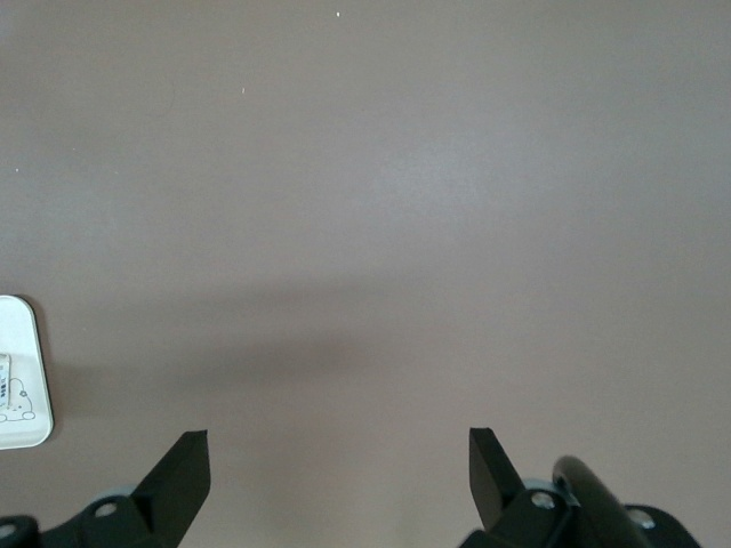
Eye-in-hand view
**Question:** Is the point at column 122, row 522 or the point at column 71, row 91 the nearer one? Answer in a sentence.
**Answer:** The point at column 122, row 522 is the nearer one.

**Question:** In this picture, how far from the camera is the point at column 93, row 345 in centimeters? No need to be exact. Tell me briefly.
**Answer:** Depth: 61 cm.

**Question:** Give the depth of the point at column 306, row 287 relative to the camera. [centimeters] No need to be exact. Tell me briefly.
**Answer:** Close to 60 cm.

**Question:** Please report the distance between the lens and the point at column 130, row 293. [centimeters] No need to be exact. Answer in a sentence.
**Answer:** The point at column 130, row 293 sits about 60 cm away.

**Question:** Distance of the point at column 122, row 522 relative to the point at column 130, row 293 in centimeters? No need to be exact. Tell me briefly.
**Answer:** About 57 cm apart.

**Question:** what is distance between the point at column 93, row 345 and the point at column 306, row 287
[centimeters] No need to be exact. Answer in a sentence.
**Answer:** That's roughly 31 cm.

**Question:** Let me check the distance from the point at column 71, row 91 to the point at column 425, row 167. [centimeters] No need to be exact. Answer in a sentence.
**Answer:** It's about 48 cm.

